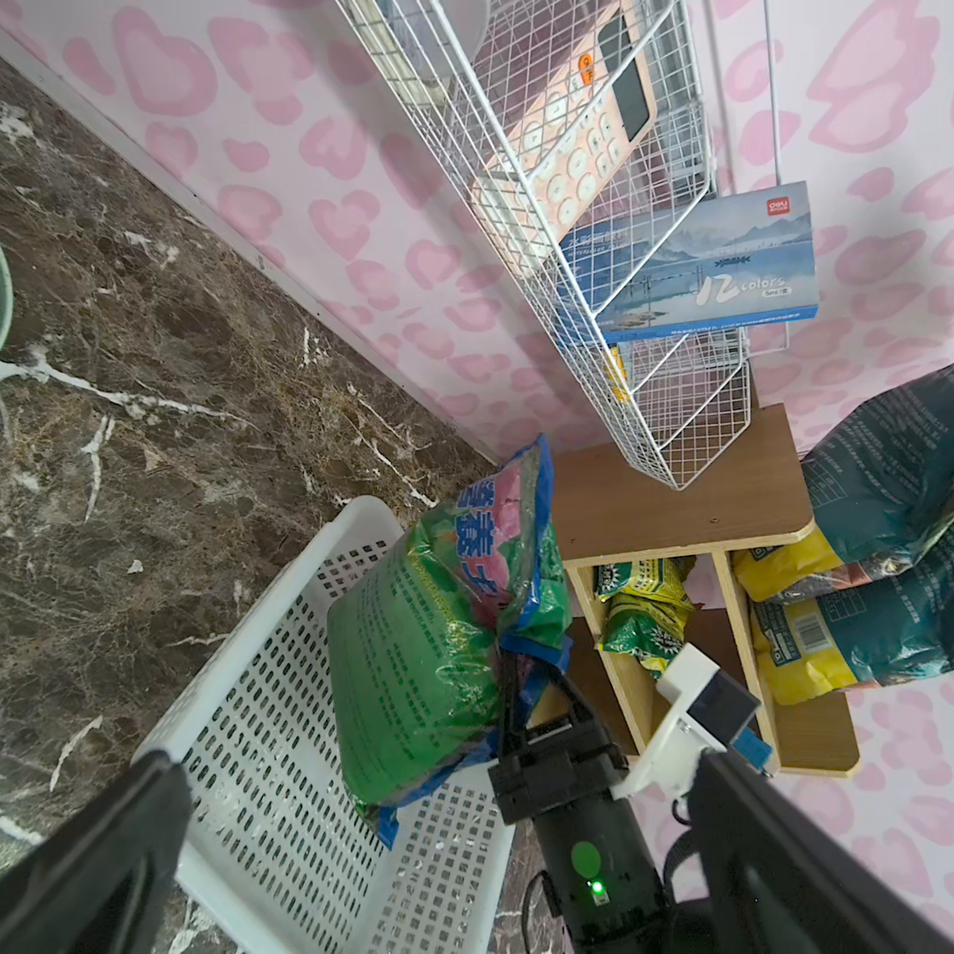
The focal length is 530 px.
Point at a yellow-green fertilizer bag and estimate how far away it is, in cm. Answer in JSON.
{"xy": [464, 591], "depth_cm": 33.2}
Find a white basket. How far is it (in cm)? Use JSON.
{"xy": [289, 869], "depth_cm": 42.2}
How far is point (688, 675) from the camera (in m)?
0.289
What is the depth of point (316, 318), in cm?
57.1
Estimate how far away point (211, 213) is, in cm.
49.2
